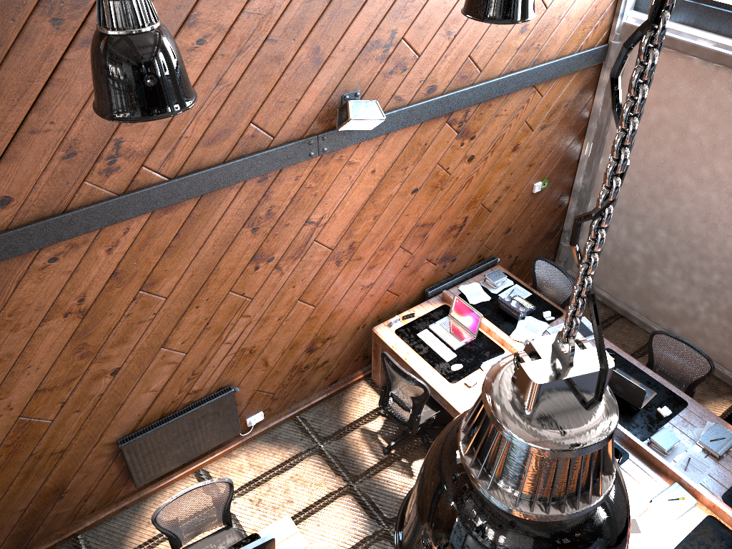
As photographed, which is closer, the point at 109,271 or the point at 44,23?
the point at 44,23

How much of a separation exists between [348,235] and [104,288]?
80.2 inches

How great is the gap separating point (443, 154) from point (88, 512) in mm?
4313

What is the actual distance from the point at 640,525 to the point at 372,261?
2993 mm

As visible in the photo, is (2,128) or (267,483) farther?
(267,483)

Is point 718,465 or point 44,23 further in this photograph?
point 718,465

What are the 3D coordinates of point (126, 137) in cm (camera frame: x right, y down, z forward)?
(-145, -83, 384)

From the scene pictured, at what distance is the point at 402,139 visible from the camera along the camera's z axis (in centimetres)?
524

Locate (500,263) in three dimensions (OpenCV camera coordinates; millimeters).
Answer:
(1520, -126, 7188)

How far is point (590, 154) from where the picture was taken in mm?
6943

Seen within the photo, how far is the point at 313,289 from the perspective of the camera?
5.55 m

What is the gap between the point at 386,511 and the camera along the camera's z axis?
17.9ft

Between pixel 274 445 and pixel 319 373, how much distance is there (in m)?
0.79

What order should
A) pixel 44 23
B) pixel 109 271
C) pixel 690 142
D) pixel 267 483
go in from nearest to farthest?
pixel 44 23
pixel 109 271
pixel 267 483
pixel 690 142

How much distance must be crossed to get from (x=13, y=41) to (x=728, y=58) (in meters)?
5.40

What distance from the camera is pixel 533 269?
262 inches

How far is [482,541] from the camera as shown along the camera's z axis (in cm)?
100

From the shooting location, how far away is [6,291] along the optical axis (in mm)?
3887

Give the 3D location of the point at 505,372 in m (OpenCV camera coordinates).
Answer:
(0.22, 0.15, 0.99)

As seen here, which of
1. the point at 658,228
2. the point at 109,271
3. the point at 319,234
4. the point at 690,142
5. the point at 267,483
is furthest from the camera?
the point at 658,228

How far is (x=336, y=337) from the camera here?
6092 millimetres

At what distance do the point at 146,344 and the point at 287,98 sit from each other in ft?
6.89

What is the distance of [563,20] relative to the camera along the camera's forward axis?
18.6ft
